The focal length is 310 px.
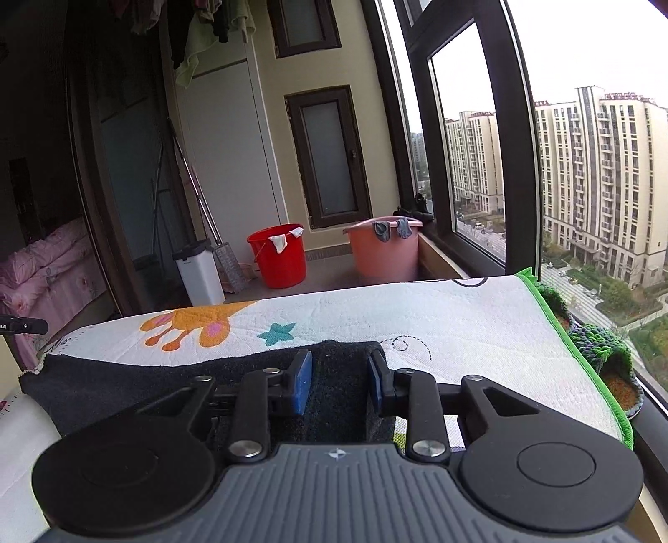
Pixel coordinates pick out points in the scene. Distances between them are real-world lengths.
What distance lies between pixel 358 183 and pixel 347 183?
0.257 feet

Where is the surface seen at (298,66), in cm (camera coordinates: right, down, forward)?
(-26.1, -146.8, 171.4)

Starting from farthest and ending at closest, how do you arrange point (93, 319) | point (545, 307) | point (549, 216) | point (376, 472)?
point (93, 319) > point (549, 216) > point (545, 307) > point (376, 472)

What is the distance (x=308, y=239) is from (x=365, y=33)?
1.554m

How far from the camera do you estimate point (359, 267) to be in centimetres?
162.4

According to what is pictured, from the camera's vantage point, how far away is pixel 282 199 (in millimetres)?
2047

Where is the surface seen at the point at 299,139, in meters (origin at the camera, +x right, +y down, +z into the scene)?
(-0.252, -0.974, 1.928)

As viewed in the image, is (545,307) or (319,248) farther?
(319,248)

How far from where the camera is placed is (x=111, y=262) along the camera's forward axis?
1208 millimetres

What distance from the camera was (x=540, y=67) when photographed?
0.510 m

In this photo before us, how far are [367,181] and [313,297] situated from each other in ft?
5.917

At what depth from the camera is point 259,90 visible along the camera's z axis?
1.745 meters

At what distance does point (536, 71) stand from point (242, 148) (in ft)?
5.937

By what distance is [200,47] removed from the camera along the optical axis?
1362 mm

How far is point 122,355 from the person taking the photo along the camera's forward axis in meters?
0.336

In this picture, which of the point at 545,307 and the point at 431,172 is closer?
the point at 545,307

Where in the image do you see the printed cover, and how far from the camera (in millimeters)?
(479, 326), 291 millimeters

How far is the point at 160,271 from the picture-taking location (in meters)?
1.804

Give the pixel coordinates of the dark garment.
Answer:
(125, 388)
